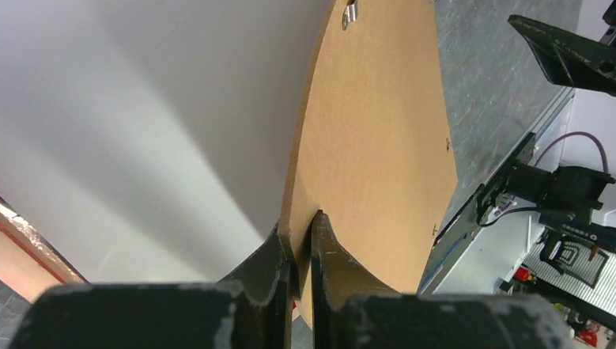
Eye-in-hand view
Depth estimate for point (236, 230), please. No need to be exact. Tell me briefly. Around 273 mm.
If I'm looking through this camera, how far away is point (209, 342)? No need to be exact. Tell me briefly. Looks like 30 mm.
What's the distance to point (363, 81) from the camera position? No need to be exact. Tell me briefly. Looks like 170 mm.
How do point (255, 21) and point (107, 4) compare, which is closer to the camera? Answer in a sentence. Point (107, 4) sits closer.
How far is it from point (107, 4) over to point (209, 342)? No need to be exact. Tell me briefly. Close to 192 mm.
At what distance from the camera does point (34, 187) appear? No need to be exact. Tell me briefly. Maybe 174 mm.
